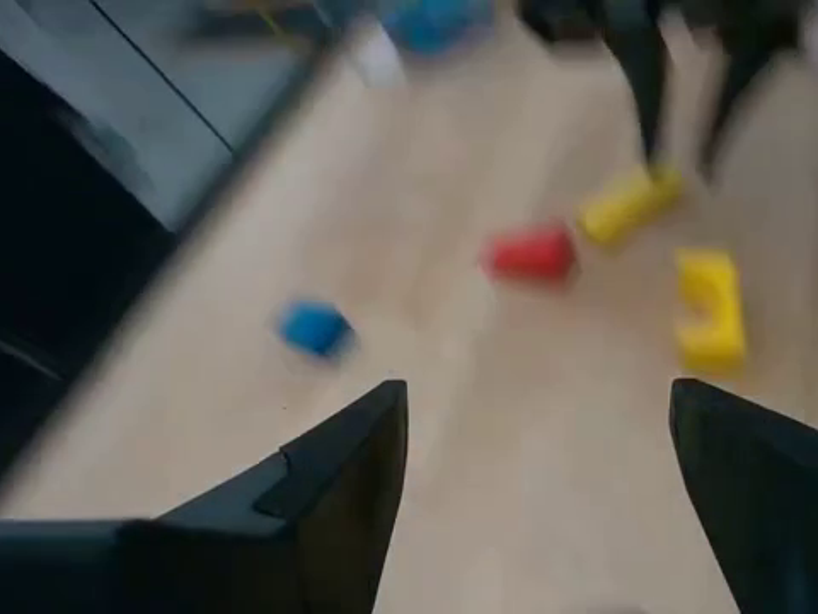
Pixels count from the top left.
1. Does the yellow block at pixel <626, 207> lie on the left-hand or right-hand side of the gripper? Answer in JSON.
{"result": "right"}
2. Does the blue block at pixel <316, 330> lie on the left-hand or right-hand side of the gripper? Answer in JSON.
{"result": "left"}
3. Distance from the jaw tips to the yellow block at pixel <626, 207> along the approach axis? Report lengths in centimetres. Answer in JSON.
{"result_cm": 27.2}
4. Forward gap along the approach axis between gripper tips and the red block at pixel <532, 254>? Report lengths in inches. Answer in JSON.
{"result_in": 9.8}
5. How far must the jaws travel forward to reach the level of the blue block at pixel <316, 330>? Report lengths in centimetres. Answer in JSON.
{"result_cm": 24.2}
